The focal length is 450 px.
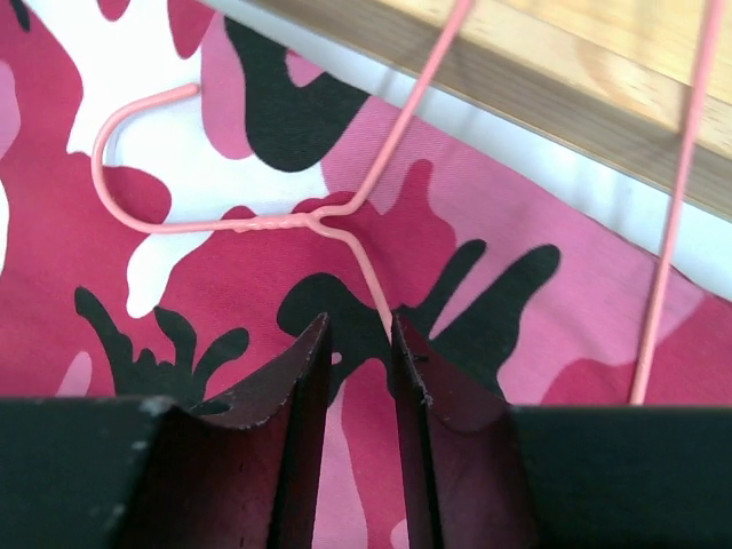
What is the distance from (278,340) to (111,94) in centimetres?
12.0

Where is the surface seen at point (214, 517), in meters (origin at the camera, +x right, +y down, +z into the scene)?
(-0.017, 0.027, 0.049)

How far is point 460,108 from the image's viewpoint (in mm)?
205

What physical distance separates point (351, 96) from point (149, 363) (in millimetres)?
139

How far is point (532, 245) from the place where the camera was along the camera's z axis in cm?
16.8

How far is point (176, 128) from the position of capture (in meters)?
0.17

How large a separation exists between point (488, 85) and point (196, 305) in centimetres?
15.0

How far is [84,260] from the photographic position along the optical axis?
194 millimetres

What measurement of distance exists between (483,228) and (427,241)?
0.071 ft

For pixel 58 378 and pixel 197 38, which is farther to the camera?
pixel 58 378

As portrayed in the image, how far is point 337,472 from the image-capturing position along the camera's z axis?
18.7cm

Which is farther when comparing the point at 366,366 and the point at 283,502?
the point at 366,366

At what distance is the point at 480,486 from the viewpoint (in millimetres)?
49

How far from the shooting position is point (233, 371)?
0.611 ft

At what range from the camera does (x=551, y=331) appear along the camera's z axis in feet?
0.57

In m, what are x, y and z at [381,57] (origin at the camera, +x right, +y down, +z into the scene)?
(0.006, -0.097, 0.200)

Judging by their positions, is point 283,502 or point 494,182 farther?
point 494,182

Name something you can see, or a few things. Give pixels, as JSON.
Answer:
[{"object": "thin pink wire hanger", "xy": [309, 217]}]
